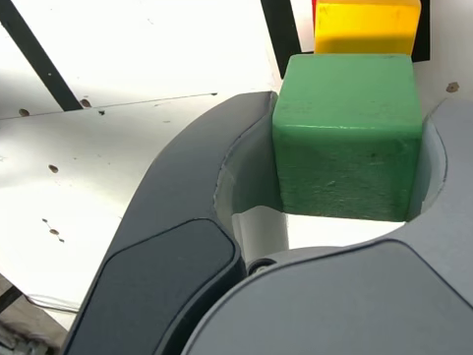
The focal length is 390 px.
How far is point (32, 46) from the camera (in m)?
0.280
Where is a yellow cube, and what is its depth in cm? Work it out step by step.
Pixel: (369, 12)
Opposite edges: (316, 12), (418, 15)
Apparent span = sqrt((418 - 316)^2 + (15 - 12)^2) = 102 px
Real span: about 3.9 cm
Depth = focal length * real span / apparent span = 390 * 3.9 / 102 = 14.9 cm
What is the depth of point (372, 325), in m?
0.051
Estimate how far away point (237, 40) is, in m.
0.252
